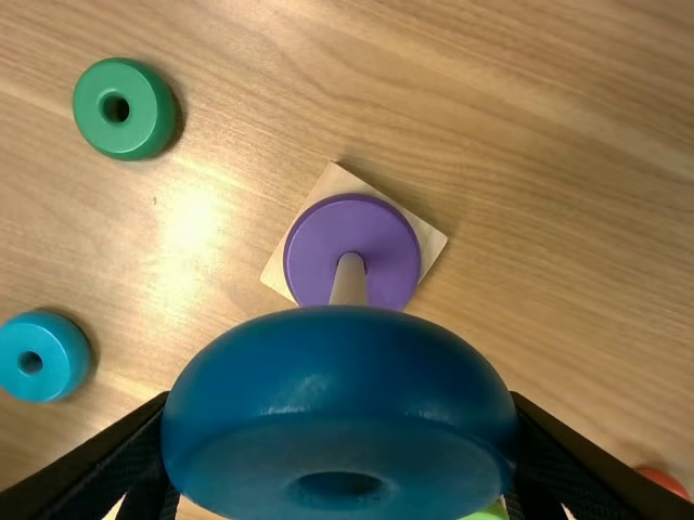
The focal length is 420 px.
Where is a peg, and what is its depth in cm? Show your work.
Pixel: (349, 280)
Opposite edges: (334, 279), (365, 279)
Apparent size = 365 − 334 = 31 px
Actual size ≈ 1.4 cm
Depth = focal length × actual size ÷ apparent size = 420 × 1.4 ÷ 31 = 19.0 cm
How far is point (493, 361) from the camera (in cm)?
28.1
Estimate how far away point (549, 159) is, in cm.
25.2
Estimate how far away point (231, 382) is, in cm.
6.4
